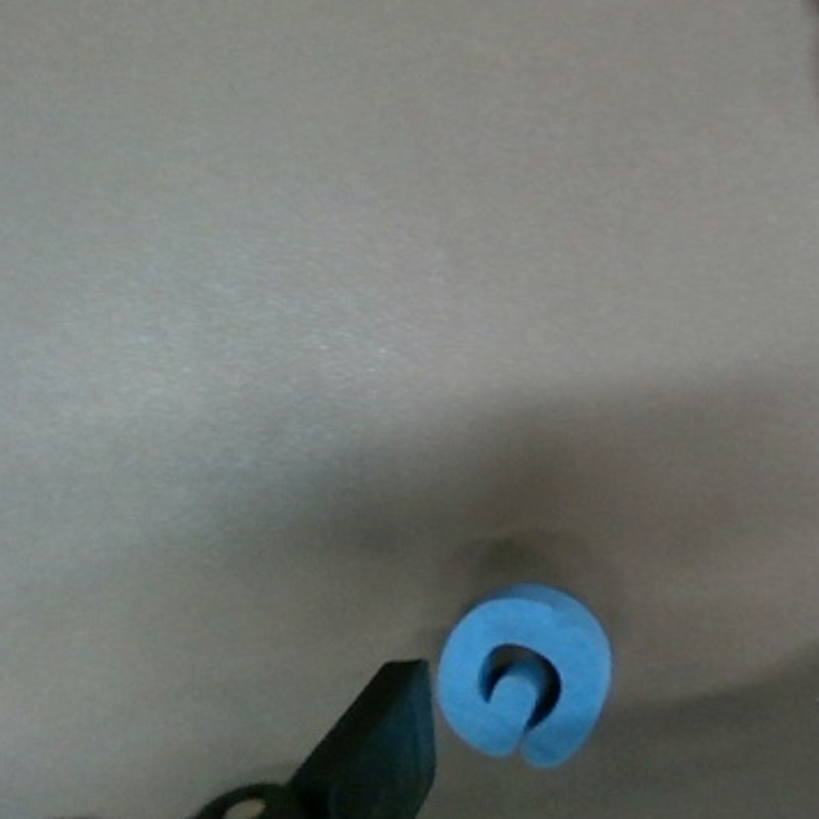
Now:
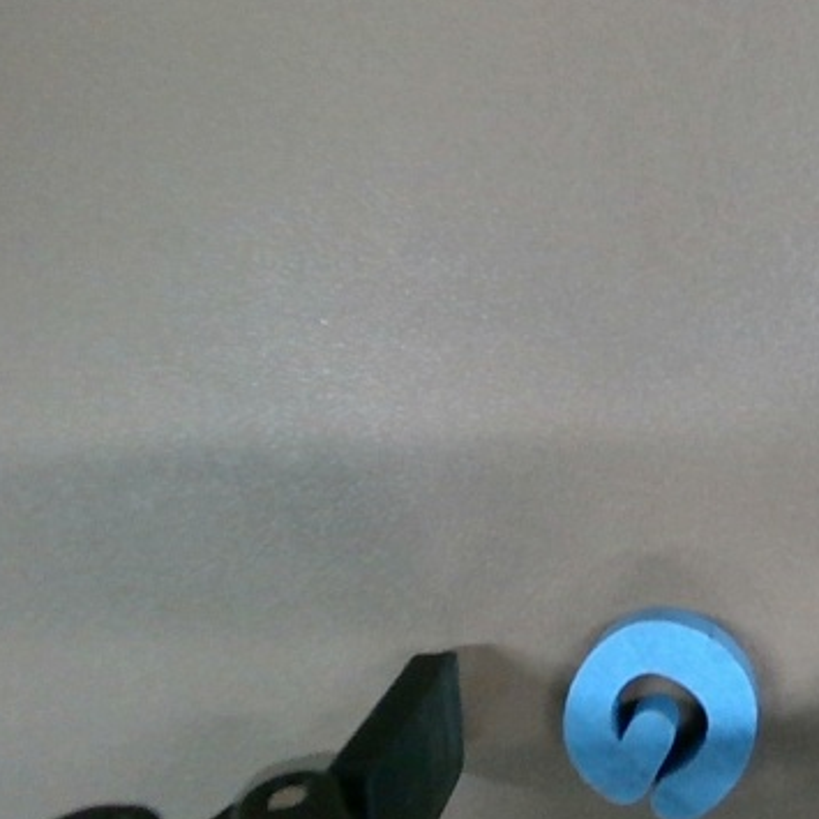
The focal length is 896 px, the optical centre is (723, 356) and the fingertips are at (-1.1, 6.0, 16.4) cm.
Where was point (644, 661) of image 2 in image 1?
[499, 634]
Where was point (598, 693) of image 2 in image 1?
[463, 665]
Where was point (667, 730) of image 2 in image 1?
[529, 690]
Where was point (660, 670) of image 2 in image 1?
[514, 640]
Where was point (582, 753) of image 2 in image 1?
[457, 717]
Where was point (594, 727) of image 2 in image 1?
[464, 695]
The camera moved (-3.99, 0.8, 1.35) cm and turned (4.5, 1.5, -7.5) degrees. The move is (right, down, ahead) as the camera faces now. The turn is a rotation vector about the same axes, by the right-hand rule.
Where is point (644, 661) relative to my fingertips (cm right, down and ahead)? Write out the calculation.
In image 1: (499, 634)
Lens distortion: small
With the camera's turn undone = (499, 634) rotated by (-4.5, -1.5, 7.5) degrees = (427, 681)
Disparity in x = 427 - 644 = -217 px
Pixels from centre = 427 - 723 = -296 px
Depth = (focal length * move right - pixels from centre * move ahead) / disparity = (896 * (-3.99) - (-296) * 1.35) / (-217) = (-3575.04 - (-399.6)) / (-217) = -3175.44 / (-217) = 14.6 cm
Right of the camera = (x - centre x) * depth / focal length = (644 - 723) * 14.6 / 896 = -1.3 cm
Down from the camera = (y - centre y) * depth / focal length = (661 - 356) * 14.6 / 896 = 5.0 cm
From the fingertips = (right, down, depth) - fingertips = (-1.3, 5.0, 14.6) - (-1.1, 6.0, 16.4) = (-0.2, -1.0, -1.8) cm
Between the fingers? maybe
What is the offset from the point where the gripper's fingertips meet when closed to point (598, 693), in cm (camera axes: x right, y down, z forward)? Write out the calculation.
In image 1: (463, 665)
Lens distortion: small
With the camera's turn undone = (463, 665) rotated by (-4.5, -1.5, 7.5) degrees = (385, 709)
Disparity in x = 385 - 598 = -213 px
Pixels from centre = 385 - 723 = -338 px
Depth = (focal length * move right - pixels from centre * move ahead) / disparity = (896 * (-3.99) - (-338) * 1.35) / (-213) = (-3575.04 - (-456.3)) / (-213) = -3118.74 / (-213) = 14.6 cm
Right of the camera = (x - centre x) * depth / focal length = (598 - 723) * 14.6 / 896 = -2.0 cm
Down from the camera = (y - centre y) * depth / focal length = (693 - 356) * 14.6 / 896 = 5.5 cm
From the fingertips = (right, down, depth) - fingertips = (-2.0, 5.5, 14.6) - (-1.1, 6.0, 16.4) = (-0.9, -0.5, -1.8) cm
Between the fingers? yes
